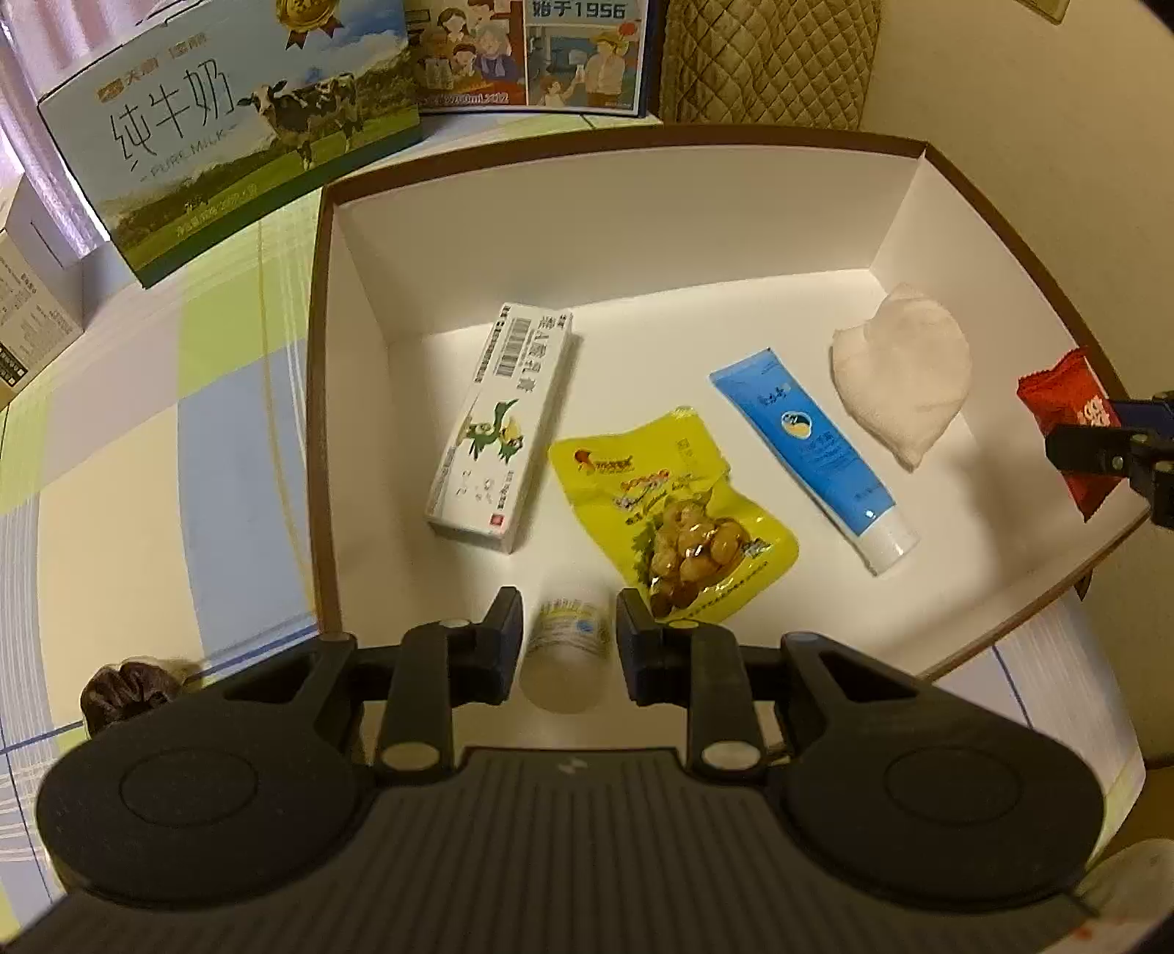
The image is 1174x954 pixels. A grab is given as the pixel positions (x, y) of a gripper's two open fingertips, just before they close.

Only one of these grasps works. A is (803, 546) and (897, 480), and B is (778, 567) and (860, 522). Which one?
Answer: A

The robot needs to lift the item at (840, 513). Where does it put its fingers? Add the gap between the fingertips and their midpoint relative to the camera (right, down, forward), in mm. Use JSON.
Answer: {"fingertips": [[784, 501], [866, 451]], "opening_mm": 63, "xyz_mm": [133, 4, 263]}

